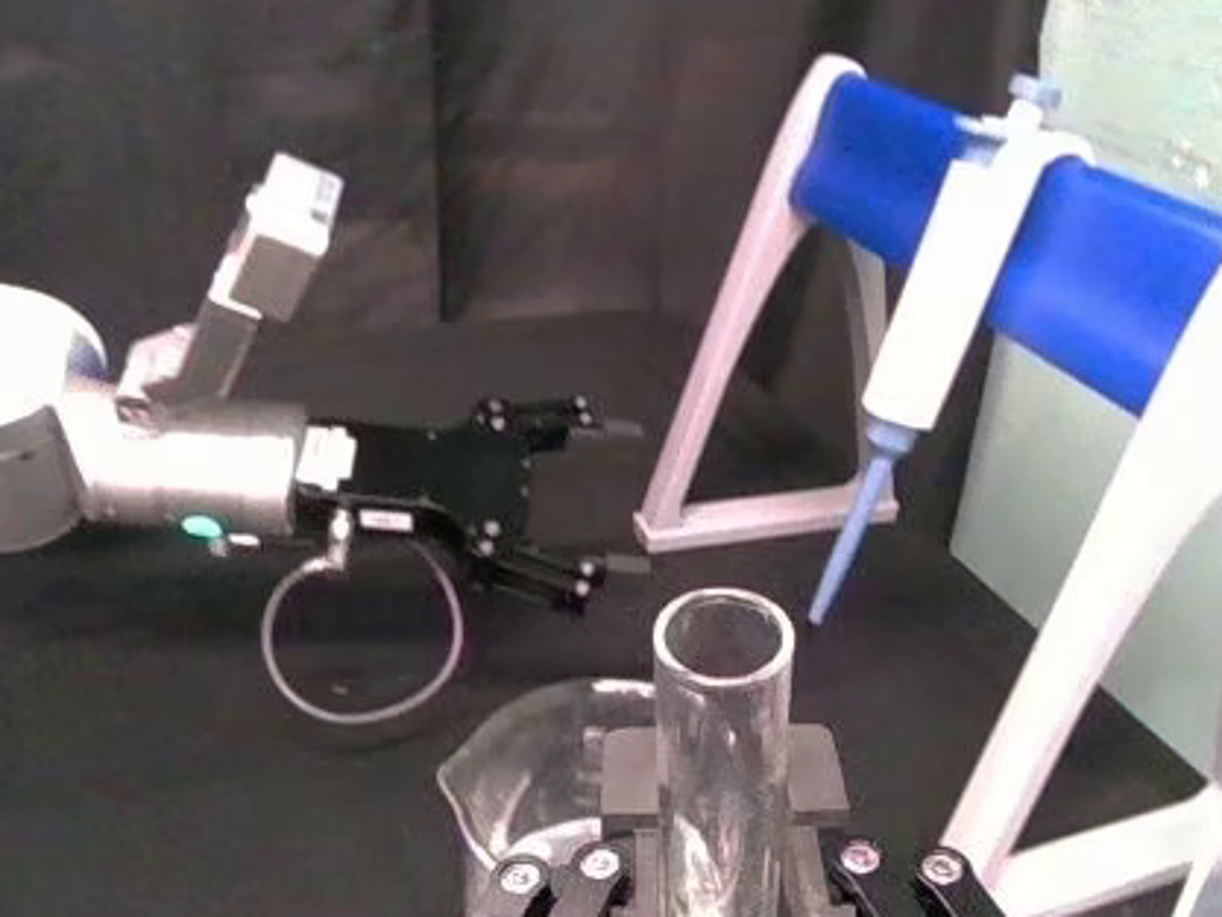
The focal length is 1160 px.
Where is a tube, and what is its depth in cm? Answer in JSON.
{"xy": [722, 640], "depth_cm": 14.1}
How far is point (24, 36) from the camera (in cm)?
74.2
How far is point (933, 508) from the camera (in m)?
1.078
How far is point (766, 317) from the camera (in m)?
1.004
